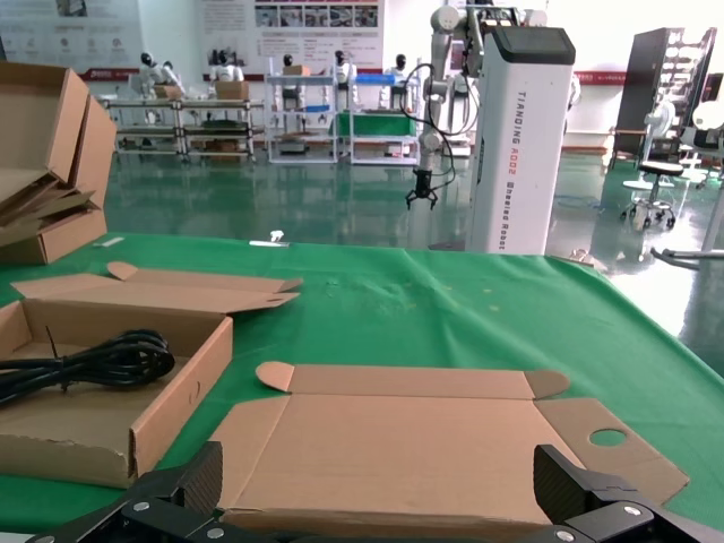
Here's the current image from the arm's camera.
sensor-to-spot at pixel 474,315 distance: 60 centimetres.
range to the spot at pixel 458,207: 407 centimetres.
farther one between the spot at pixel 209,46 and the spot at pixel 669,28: The spot at pixel 209,46.
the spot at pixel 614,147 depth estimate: 485 centimetres.
